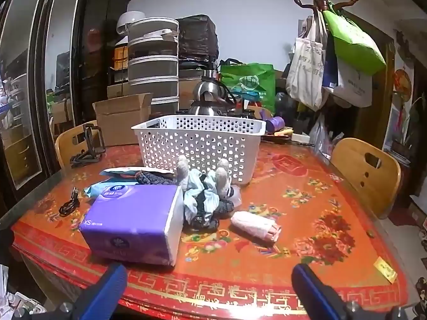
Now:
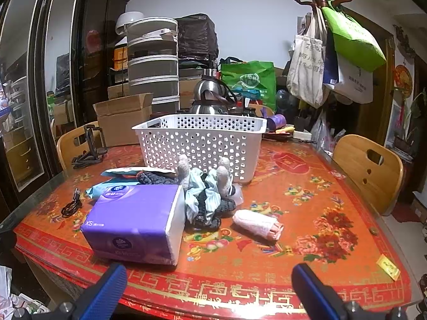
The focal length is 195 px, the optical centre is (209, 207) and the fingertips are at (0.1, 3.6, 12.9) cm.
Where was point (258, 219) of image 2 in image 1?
[256, 220]
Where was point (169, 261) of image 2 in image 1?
[167, 262]
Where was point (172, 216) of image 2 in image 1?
[171, 217]
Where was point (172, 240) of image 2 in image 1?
[171, 241]
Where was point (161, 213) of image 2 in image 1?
[160, 213]
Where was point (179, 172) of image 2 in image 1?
[178, 173]
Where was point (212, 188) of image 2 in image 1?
[211, 189]
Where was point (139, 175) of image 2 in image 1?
[138, 175]
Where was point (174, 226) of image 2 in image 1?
[173, 226]
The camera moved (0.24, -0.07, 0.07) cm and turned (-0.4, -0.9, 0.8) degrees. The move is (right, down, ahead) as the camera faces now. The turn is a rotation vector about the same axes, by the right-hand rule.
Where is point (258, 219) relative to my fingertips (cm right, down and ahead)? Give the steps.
Match in image 1: (256, 220)
Lens distortion: small
Without the rotation = (256, 220) rotated by (0.4, 0.9, -0.8) degrees = (259, 218)
Shift in x = 259 − 258 = 1 px, too small to triangulate
Depth ≈ 28.4 cm
Right of the camera ≈ 7.3 cm
Down from the camera ≈ 1.8 cm
From the fingertips = (right, down, depth) − fingertips = (7.3, 1.8, 28.4) − (0.1, 3.6, 12.9) = (7.2, -1.8, 15.5) cm
Is that point where the fingertips would close? no
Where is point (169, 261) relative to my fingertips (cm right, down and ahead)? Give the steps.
Match in image 1: (167, 262)
Lens distortion: small
Without the rotation = (167, 262) rotated by (0.4, 0.9, -0.8) degrees = (171, 261)
Shift in x = 171 − 169 = 2 px, too small to triangulate
Depth ≈ 22.7 cm
Right of the camera ≈ -4.9 cm
Down from the camera ≈ 6.7 cm
From the fingertips = (right, down, depth) − fingertips = (-4.9, 6.7, 22.7) − (0.1, 3.6, 12.9) = (-5.0, 3.1, 9.8) cm
Is that point where the fingertips would close? no
